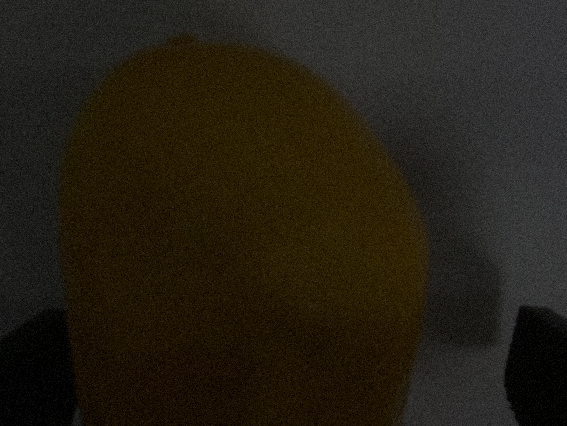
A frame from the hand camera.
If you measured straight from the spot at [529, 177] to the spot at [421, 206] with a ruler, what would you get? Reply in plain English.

The estimated distance from the spot at [421, 206] to the spot at [529, 177] is 2.5 cm.

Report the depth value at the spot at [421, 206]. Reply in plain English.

The distance from the camera to the spot at [421, 206] is 12.6 cm.

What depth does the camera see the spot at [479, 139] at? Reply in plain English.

The spot at [479, 139] has a depth from the camera of 12.1 cm.

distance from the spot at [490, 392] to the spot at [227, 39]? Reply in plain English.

Between the spot at [490, 392] and the spot at [227, 39], the distance is 10.8 cm.

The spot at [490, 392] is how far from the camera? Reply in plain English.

Measured from the camera, the spot at [490, 392] is 13.8 cm away.

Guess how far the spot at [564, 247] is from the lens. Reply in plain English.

From the viewpoint of this photo, the spot at [564, 247] is 12.7 cm away.

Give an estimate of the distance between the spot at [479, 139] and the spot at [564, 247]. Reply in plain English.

The distance of the spot at [479, 139] from the spot at [564, 247] is about 3.4 cm.

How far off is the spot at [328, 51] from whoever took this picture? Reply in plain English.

Along the camera's viewing axis, the spot at [328, 51] is 11.7 cm out.

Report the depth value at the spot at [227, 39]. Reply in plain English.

The depth of the spot at [227, 39] is 11.7 cm.

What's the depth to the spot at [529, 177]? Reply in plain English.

The spot at [529, 177] lies at roughly 12.3 cm from the camera.

